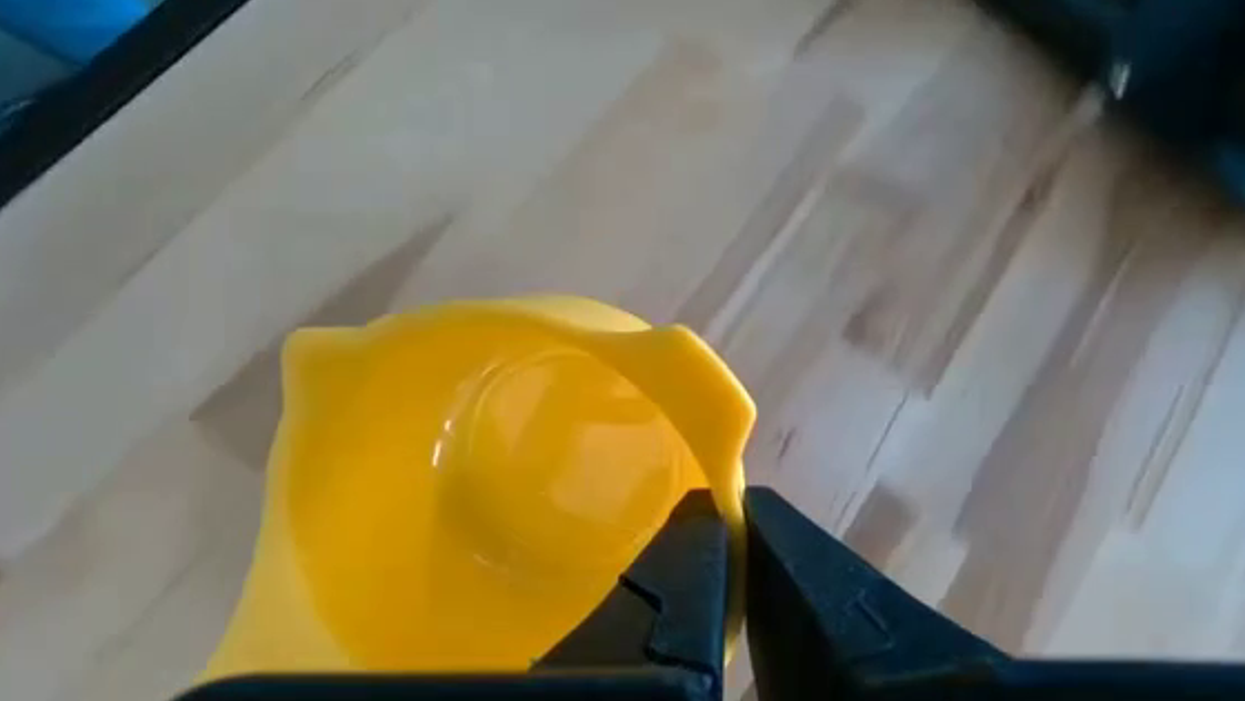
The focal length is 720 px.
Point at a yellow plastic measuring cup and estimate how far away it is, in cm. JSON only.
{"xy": [505, 428], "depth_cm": 13.3}
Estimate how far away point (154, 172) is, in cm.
26.8
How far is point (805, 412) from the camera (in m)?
0.280
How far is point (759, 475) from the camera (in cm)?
27.2
